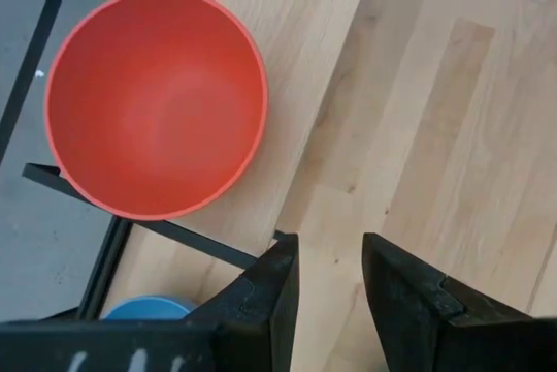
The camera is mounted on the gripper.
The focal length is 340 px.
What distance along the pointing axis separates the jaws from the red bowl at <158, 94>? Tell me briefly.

Roughly 18 cm ahead of the tips.

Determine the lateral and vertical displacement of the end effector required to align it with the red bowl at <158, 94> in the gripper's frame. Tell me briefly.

Translate 13 cm to the left and 4 cm up.

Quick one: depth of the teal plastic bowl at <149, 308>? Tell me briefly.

Depth: 36 cm.

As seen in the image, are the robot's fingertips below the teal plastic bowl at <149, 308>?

No.

